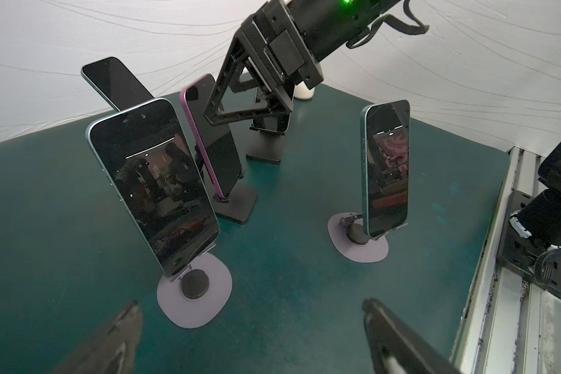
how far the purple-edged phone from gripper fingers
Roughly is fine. Around 24 cm, I'd say.
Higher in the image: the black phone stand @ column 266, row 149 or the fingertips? The black phone stand @ column 266, row 149 is higher in the image.
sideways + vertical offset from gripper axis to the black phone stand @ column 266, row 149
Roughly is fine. It's 4 cm right and 7 cm down.
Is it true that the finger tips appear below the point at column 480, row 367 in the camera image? No.
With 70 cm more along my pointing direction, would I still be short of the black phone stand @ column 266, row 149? no
